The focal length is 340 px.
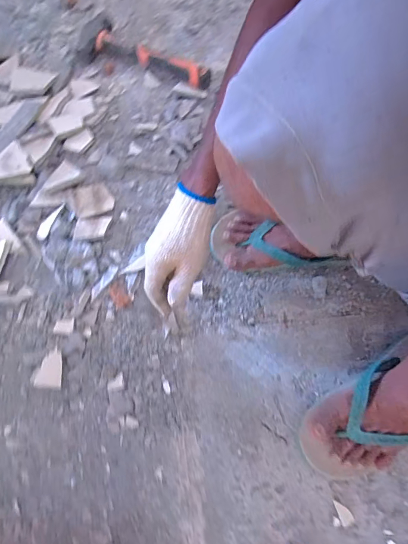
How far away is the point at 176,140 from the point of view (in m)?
0.63

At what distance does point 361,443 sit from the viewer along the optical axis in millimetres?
503

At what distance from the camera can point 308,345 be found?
0.57m

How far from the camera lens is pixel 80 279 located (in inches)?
21.88

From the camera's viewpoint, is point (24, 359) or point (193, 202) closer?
point (193, 202)

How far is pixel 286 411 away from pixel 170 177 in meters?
0.44

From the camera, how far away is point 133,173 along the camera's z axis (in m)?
0.62

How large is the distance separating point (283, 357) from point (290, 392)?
54 millimetres

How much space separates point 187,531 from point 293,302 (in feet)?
1.25

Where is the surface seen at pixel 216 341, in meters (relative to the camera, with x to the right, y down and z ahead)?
(0.016, 0.114, 0.562)

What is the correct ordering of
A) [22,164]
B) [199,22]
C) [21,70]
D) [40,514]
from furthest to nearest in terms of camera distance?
[199,22] > [21,70] > [22,164] > [40,514]

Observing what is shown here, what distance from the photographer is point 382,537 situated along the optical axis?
506mm

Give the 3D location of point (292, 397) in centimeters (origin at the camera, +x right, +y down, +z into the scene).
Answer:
(13.2, 19.7, 55.2)

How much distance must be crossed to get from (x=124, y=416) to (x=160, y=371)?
0.288 ft

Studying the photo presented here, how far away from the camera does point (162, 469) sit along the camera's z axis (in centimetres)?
50.0

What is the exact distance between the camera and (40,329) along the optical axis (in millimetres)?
526

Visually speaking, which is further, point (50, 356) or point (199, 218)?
point (50, 356)

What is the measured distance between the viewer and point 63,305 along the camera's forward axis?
1.785 feet

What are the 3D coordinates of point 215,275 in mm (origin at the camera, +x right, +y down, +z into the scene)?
(15, 8, 593)

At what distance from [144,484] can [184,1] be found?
3.028 ft

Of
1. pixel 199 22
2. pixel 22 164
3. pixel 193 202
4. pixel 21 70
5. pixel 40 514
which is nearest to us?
pixel 193 202

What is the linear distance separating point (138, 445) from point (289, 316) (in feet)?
1.04

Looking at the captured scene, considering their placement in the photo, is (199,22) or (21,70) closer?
(21,70)
